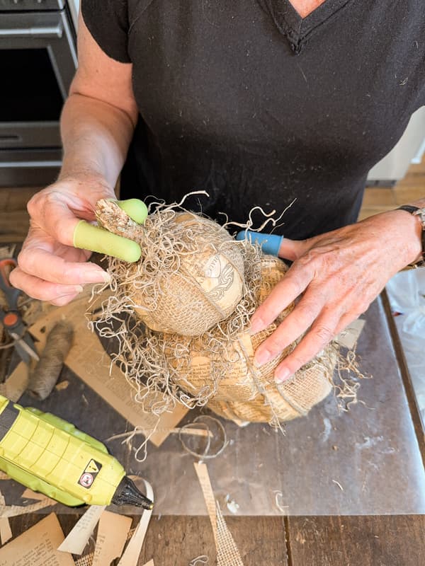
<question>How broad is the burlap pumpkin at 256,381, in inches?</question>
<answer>7.2 in</answer>
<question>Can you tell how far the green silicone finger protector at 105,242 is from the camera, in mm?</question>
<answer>575 mm</answer>
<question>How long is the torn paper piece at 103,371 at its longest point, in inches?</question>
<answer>8.9 in</answer>
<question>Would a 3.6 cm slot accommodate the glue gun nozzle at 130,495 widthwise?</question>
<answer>Yes</answer>
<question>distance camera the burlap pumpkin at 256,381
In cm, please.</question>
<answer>68.8 cm</answer>
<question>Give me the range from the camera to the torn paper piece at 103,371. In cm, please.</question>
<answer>83.6 cm</answer>
